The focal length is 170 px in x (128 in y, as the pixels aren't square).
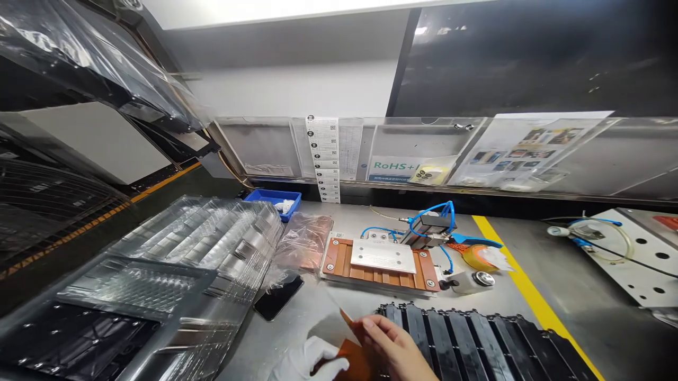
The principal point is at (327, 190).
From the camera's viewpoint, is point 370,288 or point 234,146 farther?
point 234,146

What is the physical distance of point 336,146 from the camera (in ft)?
1.723

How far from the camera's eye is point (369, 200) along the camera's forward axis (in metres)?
1.754

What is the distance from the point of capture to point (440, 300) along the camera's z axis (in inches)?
19.00

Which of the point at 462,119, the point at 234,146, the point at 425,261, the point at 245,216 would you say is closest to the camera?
the point at 462,119

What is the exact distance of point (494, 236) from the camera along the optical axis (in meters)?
0.634

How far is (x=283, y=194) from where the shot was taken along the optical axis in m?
0.805

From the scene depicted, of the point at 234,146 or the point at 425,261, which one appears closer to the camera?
the point at 425,261

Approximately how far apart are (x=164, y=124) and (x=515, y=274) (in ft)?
3.680

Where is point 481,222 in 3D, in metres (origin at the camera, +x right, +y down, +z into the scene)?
(0.633, 0.173, 0.687)

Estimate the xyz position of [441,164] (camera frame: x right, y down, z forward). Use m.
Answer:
(0.359, -0.111, 0.527)

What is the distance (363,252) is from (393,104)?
1.781 ft

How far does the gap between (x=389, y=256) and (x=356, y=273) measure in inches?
4.28

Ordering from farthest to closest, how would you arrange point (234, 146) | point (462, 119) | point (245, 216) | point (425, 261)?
point (234, 146)
point (245, 216)
point (425, 261)
point (462, 119)

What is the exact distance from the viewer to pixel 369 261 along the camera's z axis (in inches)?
18.17

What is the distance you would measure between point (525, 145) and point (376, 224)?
21.47 inches

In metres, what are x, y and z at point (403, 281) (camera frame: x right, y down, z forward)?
(0.202, 0.321, 0.446)

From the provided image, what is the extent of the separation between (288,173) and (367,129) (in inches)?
14.57

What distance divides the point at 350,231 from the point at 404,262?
243 mm

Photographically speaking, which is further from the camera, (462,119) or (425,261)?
(425,261)

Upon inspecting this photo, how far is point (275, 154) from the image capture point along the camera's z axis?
0.620 meters

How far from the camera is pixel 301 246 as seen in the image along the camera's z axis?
57.9cm

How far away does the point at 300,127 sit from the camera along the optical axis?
50.4 cm
